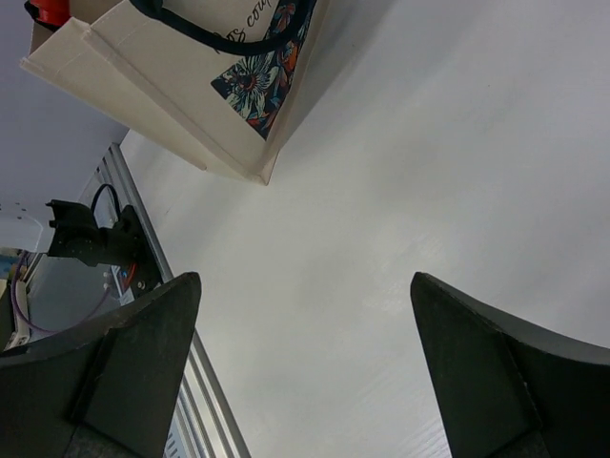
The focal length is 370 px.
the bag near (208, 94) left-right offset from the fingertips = left by 11 cm
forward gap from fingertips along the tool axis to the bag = 29 cm
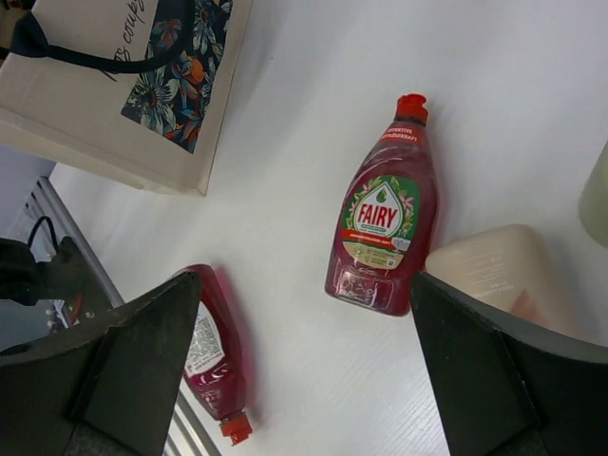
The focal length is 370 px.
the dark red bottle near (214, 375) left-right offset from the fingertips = left by 10 cm
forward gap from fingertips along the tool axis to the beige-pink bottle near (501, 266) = 7 cm
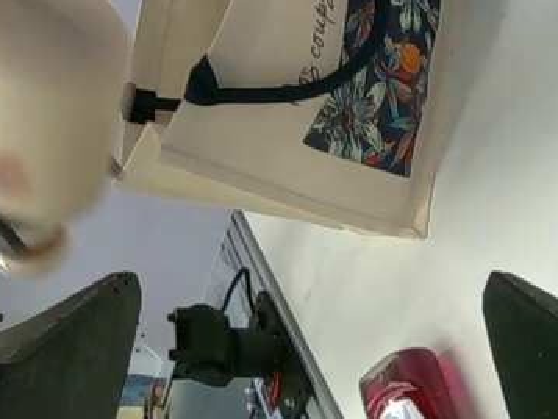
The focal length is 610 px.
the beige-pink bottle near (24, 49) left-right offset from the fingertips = left by 11 cm
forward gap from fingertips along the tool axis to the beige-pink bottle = 11 cm
